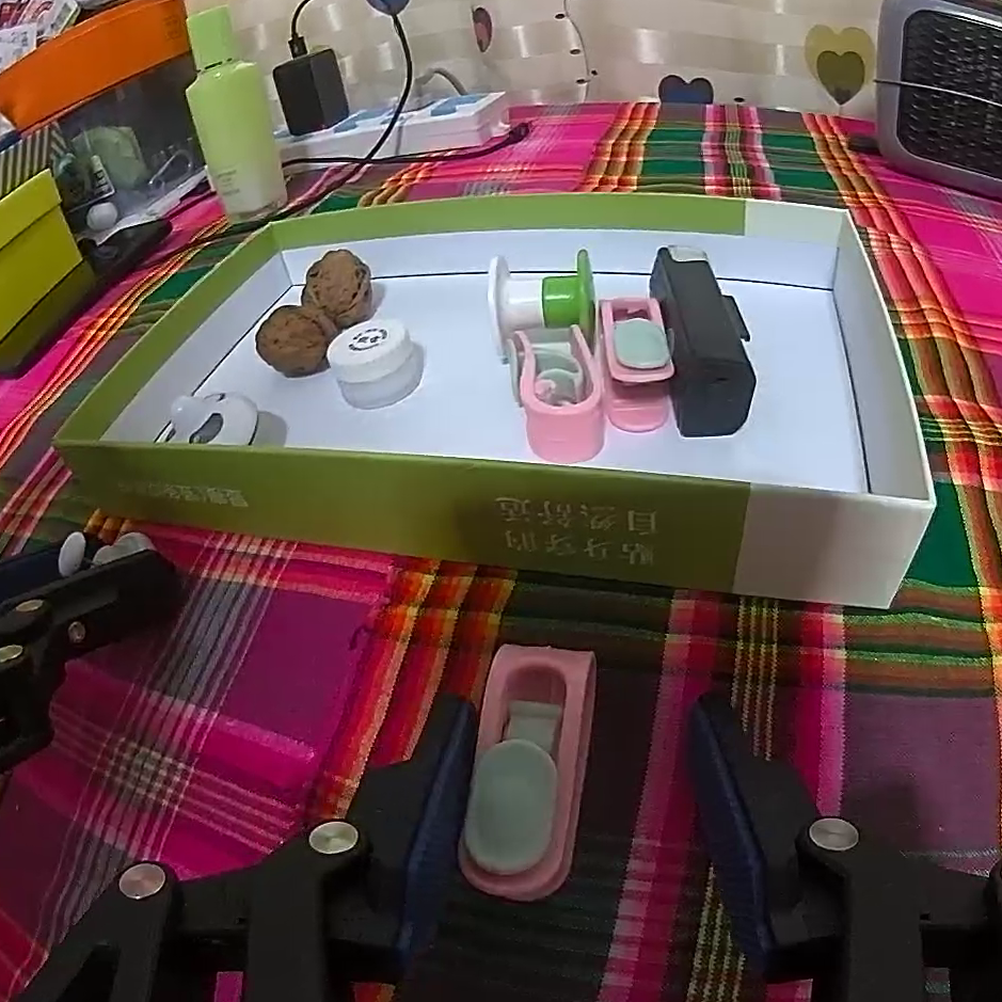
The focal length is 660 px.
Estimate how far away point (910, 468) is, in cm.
12.4
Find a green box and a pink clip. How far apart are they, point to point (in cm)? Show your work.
Green box: at (807, 517), depth ~ 11.9 cm
Pink clip: at (558, 386), depth ~ 17.1 cm
Gap in the image plane ~ 6.1 cm
Depth gap = 17.1 - 11.9 = 5.2 cm
Straight-line distance = sqrt(gap in the image plane**2 + depth gap**2) = sqrt(6.1**2 + 5.2**2) = 8.0 cm
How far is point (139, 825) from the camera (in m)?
0.117
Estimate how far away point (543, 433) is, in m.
0.167
